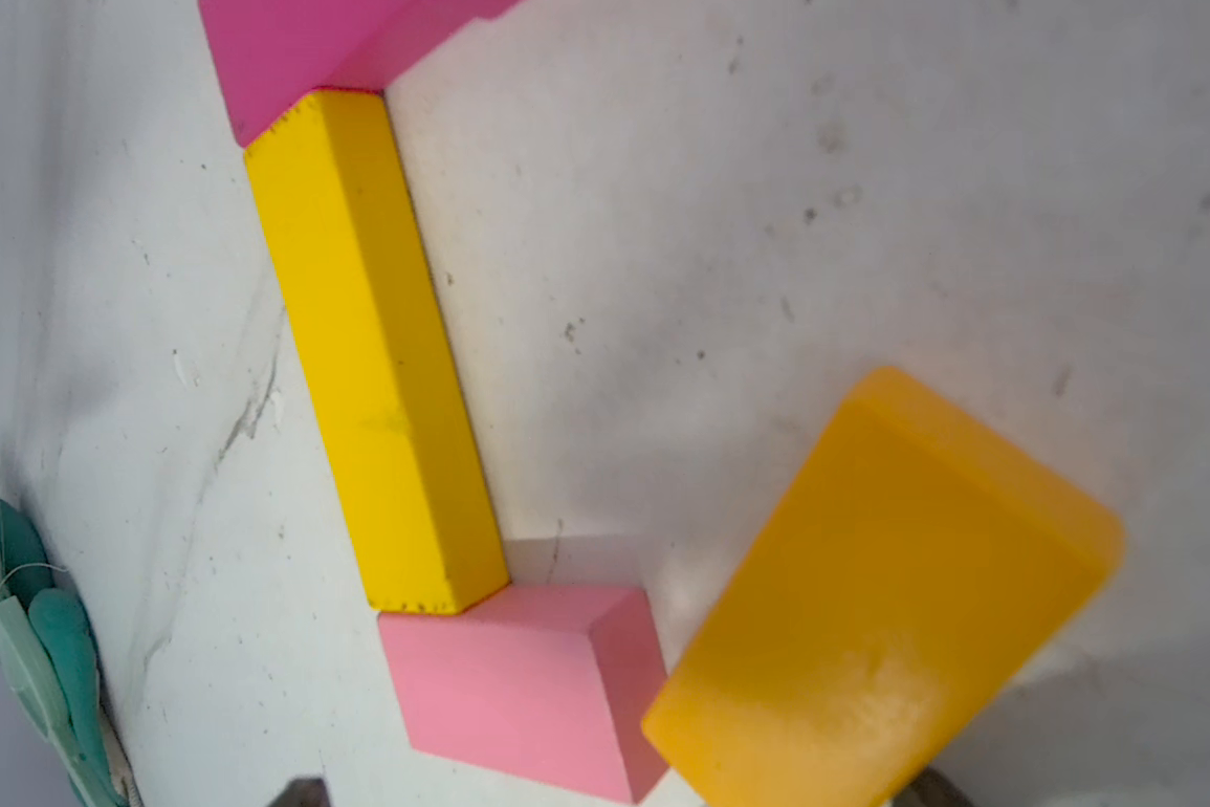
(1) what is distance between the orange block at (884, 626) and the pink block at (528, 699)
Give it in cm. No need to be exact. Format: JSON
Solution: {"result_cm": 7}
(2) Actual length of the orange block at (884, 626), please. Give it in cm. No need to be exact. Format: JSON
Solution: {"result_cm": 6}
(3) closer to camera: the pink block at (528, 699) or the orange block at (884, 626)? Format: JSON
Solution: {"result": "orange block"}
